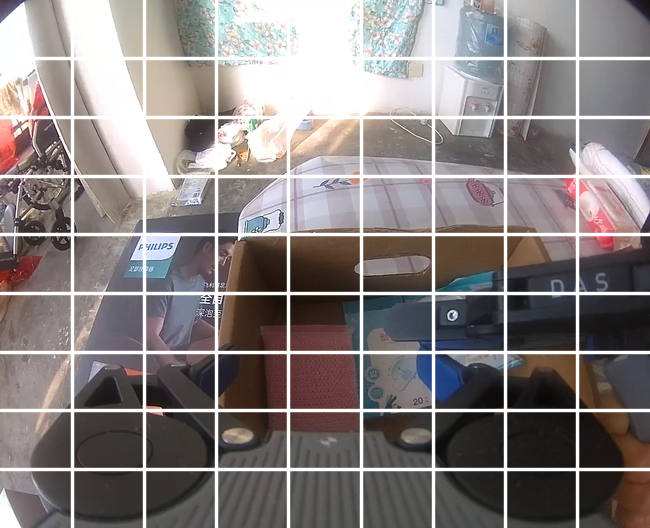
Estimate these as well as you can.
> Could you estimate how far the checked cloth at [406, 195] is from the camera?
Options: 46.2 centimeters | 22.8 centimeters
46.2 centimeters
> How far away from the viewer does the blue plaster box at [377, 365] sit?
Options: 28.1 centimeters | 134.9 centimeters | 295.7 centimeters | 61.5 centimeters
28.1 centimeters
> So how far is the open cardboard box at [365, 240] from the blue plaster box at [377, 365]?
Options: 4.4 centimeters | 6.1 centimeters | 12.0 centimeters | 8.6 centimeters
12.0 centimeters
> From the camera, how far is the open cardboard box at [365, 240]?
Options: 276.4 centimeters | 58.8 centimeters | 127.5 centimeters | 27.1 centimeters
27.1 centimeters
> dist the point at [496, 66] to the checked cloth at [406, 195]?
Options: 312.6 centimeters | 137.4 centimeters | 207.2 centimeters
137.4 centimeters
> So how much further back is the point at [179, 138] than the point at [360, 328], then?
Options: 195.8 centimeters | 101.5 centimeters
101.5 centimeters
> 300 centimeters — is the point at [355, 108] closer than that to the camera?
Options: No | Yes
Yes
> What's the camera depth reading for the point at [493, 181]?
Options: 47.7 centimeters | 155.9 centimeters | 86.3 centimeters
47.7 centimeters
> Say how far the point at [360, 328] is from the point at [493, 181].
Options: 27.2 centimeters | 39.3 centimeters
39.3 centimeters
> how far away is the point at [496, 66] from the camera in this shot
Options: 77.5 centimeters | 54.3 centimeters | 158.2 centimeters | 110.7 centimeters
110.7 centimeters
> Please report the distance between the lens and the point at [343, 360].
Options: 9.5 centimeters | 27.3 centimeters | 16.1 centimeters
27.3 centimeters
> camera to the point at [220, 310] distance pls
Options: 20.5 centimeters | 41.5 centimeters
41.5 centimeters
